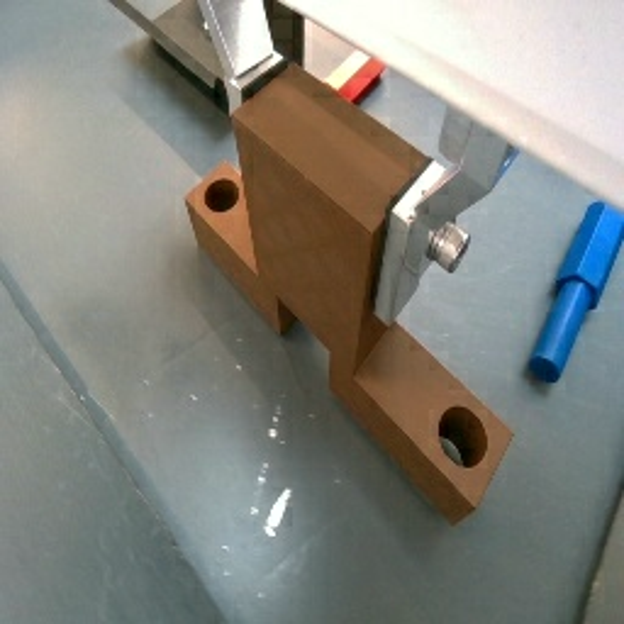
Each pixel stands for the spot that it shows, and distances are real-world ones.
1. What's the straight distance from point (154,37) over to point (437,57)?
25.3 centimeters
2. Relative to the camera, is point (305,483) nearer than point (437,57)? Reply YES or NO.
NO
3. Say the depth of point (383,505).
17.8 centimeters
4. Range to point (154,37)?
26.0 centimeters
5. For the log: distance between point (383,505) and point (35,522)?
14.4 centimeters
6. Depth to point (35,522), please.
14.4 centimeters
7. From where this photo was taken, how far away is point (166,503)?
17.8 centimeters
